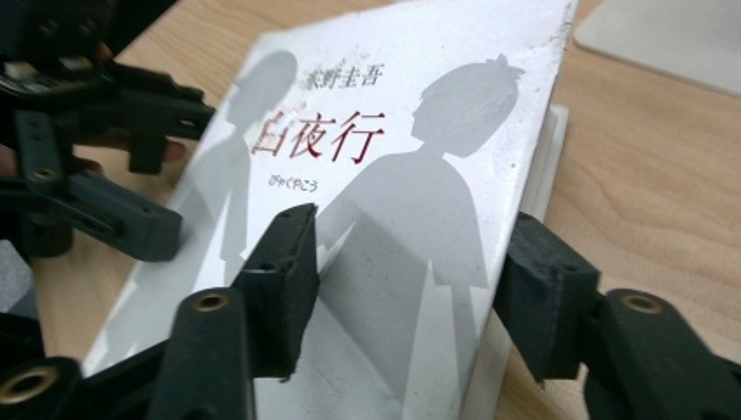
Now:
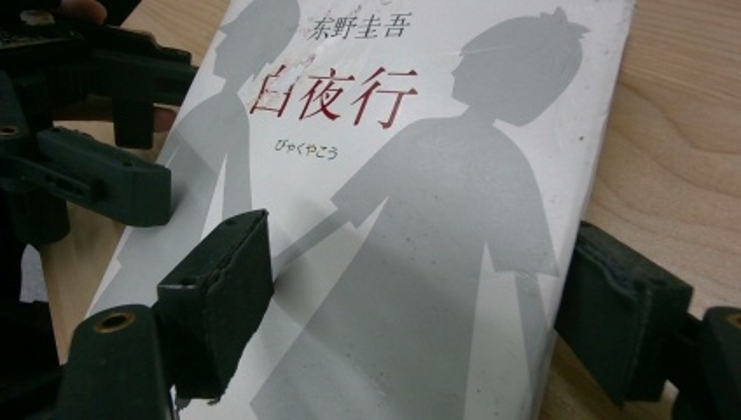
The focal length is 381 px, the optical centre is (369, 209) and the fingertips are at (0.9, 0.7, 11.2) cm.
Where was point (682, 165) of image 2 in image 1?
[612, 230]
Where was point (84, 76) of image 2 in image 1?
[112, 115]
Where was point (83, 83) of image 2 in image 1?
[109, 120]
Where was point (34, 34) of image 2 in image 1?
[72, 78]
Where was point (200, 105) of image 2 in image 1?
[211, 148]
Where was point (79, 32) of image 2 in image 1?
[110, 75]
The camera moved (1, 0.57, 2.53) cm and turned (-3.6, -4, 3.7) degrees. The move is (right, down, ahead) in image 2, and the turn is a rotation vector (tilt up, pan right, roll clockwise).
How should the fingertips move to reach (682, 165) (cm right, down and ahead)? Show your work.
In image 1: (612, 230)
Lens distortion: small
Corrected for the turn = (612, 230) rotated by (3.6, 4, -3.7) degrees = (651, 189)
Disparity in x = 651 − 682 = -31 px
Pixels from centre = 651 − 369 = 282 px
Depth = (focal length × move right − pixels from centre × move ahead) / disparity = (381 × 1 − 282 × 2.53) / (-31) = (381 − 713.46) / (-31) = -332.46 / (-31) = 10.7 cm
Right of the camera = (x − centre x) × depth / focal length = (682 − 369) × 10.7 / 381 = 8.8 cm
Down from the camera = (y − centre y) × depth / focal length = (165 − 209) × 10.7 / 381 = -1.2 cm
Offset = (right, down, depth) − fingertips = (8.8, -1.2, 10.7) − (0.9, 0.7, 11.2) = (7.9, -1.9, -0.5) cm
Between the fingers? no
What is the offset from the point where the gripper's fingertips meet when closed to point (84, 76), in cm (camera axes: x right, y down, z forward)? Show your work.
In image 1: (112, 115)
Lens distortion: small
Corrected for the turn = (112, 115) rotated by (3.6, 4, -3.7) degrees = (139, 110)
Disparity in x = 139 − 84 = 55 px
Pixels from centre = 139 − 369 = -230 px
Depth = (focal length × move right − pixels from centre × move ahead) / disparity = (381 × 1 − (-230) × 2.53) / 55 = (381 − (-581.9)) / 55 = 962.9 / 55 = 17.5 cm
Right of the camera = (x − centre x) × depth / focal length = (84 − 369) × 17.5 / 381 = -13.1 cm
Down from the camera = (y − centre y) × depth / focal length = (76 − 209) × 17.5 / 381 = -6.1 cm
Offset = (right, down, depth) − fingertips = (-13.1, -6.1, 17.5) − (0.9, 0.7, 11.2) = (-14.0, -6.8, 6.3) cm
Between the fingers? no
